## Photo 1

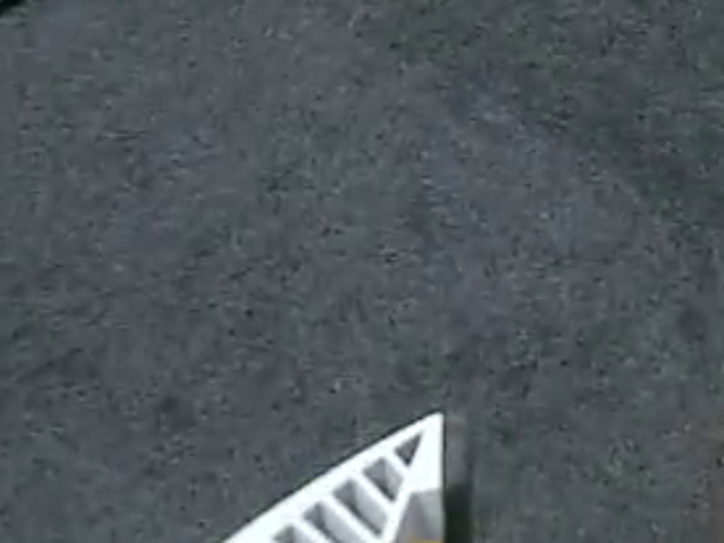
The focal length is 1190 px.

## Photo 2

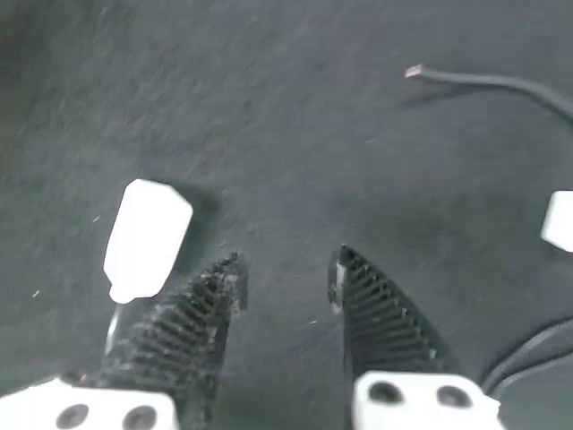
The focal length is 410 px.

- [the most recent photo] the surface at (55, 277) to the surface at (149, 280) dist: 5 centimetres
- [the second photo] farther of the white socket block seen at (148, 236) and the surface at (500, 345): The surface at (500, 345)
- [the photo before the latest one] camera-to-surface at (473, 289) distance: 20 centimetres
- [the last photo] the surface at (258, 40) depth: 18 centimetres
